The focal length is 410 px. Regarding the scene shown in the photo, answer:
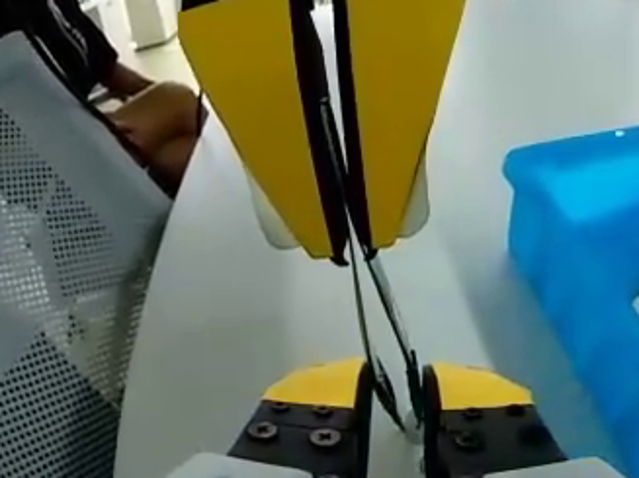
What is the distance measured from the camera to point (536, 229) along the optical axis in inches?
5.81

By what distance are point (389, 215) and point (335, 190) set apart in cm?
1.0

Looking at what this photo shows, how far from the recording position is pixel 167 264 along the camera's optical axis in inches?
8.89

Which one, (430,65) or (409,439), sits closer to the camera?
(430,65)

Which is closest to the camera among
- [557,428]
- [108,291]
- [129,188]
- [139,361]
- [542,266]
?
[557,428]

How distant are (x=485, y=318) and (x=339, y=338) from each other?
0.206ft

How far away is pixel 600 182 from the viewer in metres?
0.167

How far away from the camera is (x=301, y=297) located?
19.4cm

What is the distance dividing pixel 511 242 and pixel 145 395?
0.602 feet

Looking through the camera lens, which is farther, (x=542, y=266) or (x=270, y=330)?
(x=270, y=330)

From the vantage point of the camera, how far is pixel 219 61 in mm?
62

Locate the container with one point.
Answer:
(553, 190)

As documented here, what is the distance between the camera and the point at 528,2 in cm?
54.0

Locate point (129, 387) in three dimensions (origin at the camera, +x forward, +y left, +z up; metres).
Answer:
(0.170, 0.090, -0.070)

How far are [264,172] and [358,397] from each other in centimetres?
5.6

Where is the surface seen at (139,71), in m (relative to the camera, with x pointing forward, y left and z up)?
(2.977, 1.538, 1.288)

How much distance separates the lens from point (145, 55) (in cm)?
334.4

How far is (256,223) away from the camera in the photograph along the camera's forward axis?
0.785 feet
